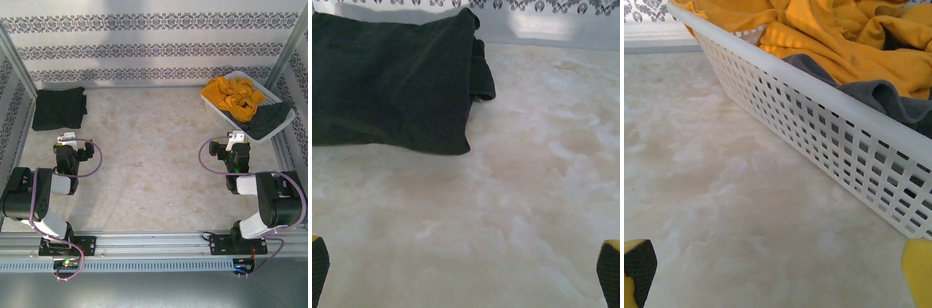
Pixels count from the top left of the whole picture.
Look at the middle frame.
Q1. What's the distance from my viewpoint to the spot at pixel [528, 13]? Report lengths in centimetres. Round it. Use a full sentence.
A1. In camera coordinates, the spot at pixel [528, 13] has a depth of 39 cm.

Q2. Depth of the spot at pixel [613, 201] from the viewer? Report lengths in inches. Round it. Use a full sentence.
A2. The spot at pixel [613, 201] lies at roughly 8 in from the camera.

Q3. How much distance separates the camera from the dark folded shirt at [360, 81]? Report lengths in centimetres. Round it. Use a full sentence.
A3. The dark folded shirt at [360, 81] appears at a camera distance of 24 cm.

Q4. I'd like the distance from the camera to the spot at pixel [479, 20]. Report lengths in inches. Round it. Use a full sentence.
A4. The distance from the camera to the spot at pixel [479, 20] is 15 in.

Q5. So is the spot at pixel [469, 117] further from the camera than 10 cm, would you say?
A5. yes

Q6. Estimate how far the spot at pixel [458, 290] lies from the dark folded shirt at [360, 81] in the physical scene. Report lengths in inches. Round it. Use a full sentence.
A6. Going straight from the dark folded shirt at [360, 81] to the spot at pixel [458, 290] covers 7 in.

